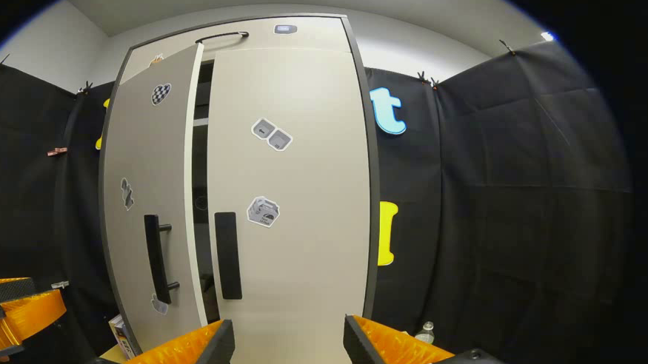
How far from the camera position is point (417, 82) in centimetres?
122.5

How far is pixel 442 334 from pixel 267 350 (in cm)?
111.9

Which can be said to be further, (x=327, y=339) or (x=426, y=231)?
(x=426, y=231)

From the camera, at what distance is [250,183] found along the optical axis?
0.35 meters

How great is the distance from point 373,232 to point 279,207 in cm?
16.5

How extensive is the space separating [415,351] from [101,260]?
124.1 cm

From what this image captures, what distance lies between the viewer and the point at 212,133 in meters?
0.35

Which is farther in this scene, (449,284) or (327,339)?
(449,284)

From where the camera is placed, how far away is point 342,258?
0.37 metres

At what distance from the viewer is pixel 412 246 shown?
1.10 meters

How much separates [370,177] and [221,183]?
24.3cm

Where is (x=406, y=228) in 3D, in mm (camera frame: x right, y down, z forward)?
(414, 245, 1100)

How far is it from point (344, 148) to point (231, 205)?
8.28 inches

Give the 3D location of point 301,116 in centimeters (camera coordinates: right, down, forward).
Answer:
(-3.4, -12.5, 38.4)

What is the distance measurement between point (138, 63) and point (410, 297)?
1.52 metres

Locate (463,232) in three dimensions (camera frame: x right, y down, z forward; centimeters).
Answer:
(68.7, 24.1, 99.0)

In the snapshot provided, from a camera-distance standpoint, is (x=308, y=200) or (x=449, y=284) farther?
(x=449, y=284)

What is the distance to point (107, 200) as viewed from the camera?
0.32m

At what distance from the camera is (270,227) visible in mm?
354

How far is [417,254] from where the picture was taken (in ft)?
3.63

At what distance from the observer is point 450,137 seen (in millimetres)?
1109
